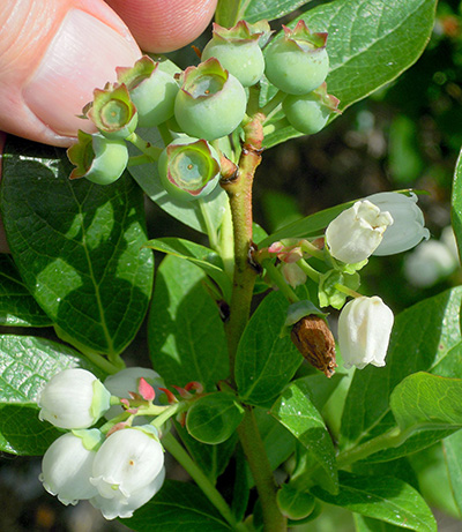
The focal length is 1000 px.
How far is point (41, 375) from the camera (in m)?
0.148
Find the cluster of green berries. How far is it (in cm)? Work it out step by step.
Position in the image: (205, 104)
Opposite edges: (71, 159), (327, 55)
Size in the image = sqrt((327 - 71)^2 + (159 - 55)^2) = 276 px
True size: about 3.5 cm
Depth = focal length * true size / size in the image = 1000 * 3.5 / 276 = 12.7 cm
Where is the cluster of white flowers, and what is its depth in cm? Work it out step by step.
Position in the image: (358, 246)
Opposite edges: (356, 366), (384, 193)
Size in the image = sqrt((384 - 356)^2 + (366 - 193)^2) = 175 px
True size: about 2.2 cm
Depth = focal length * true size / size in the image = 1000 * 2.2 / 175 = 12.6 cm
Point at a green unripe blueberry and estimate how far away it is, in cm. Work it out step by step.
Position in the image: (209, 102)
Opposite edges: (207, 140), (213, 58)
Size in the image = sqrt((213 - 207)^2 + (140 - 58)^2) = 82 px
True size: about 1.0 cm
Depth = focal length * true size / size in the image = 1000 * 1.0 / 82 = 12.2 cm
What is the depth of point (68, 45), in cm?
14.6
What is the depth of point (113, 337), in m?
0.159
